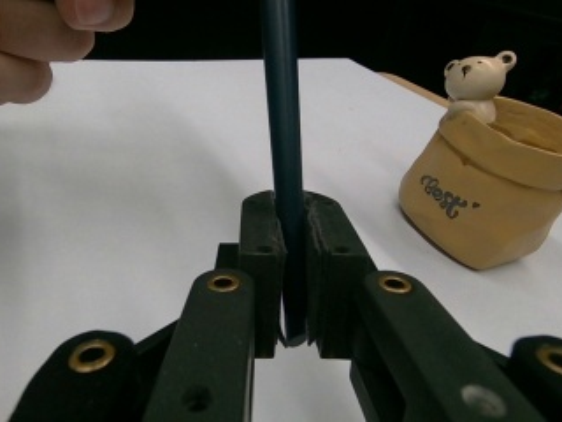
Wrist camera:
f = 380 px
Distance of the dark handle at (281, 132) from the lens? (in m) ~0.080 meters
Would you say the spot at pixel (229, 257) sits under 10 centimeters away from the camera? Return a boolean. true
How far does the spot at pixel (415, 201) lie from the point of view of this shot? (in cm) ~24.0 centimeters
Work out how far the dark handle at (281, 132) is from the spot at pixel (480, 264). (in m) ~0.185 meters
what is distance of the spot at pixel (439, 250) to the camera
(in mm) ~236 millimeters
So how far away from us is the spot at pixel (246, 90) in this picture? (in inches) ~15.8 inches
